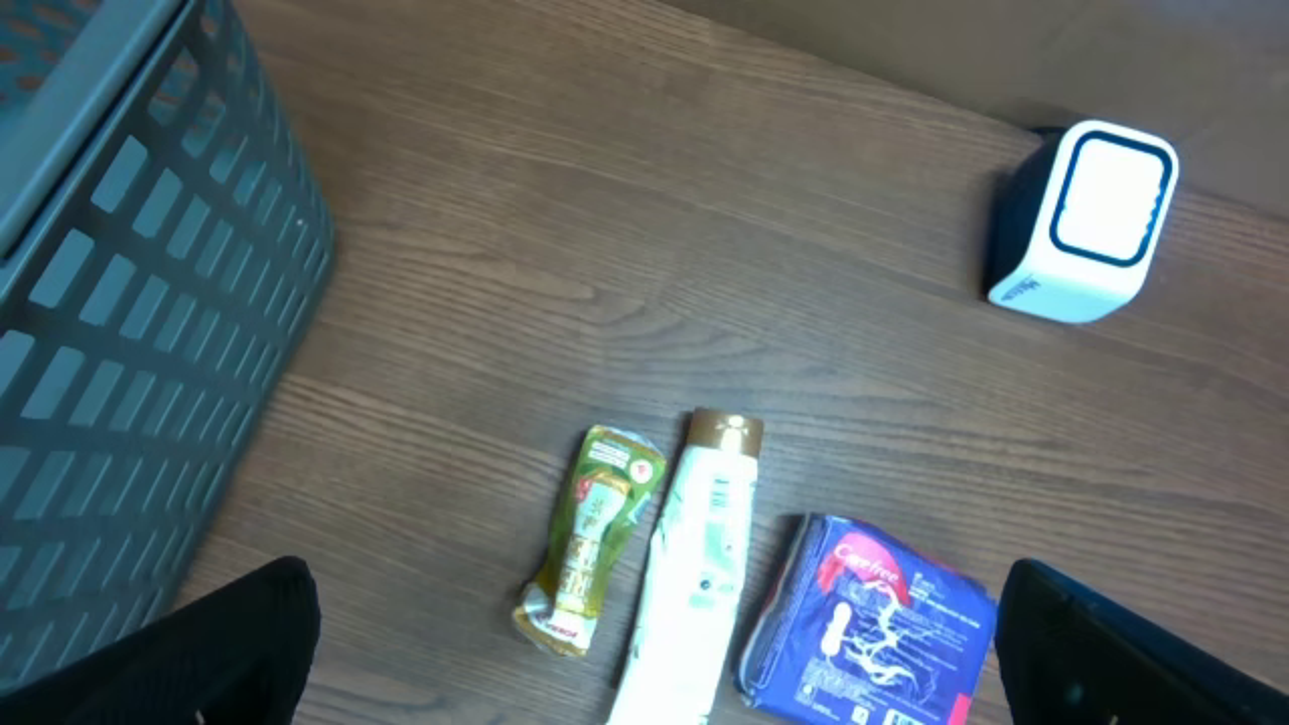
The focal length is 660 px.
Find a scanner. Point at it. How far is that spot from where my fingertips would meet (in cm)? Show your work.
Where the fingertips would meet: pixel (640, 596), depth ≈ 9.5 cm
Scanner: pixel (1082, 222), depth ≈ 45.1 cm
Ahead = object depth - fingertip depth = 45.1 - 9.5 = 35.6 cm
Right of the fingertips ≈ 30.4 cm
Down from the fingertips ≈ -13.3 cm
Straight-line distance = √(ahead² + right² + down²) = √(35.6² + 30.4² + (-13.3)²) = 48.7 cm
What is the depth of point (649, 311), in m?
0.474
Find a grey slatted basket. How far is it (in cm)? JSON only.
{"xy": [121, 303], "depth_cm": 24.1}
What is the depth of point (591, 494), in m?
0.391
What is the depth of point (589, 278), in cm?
47.4
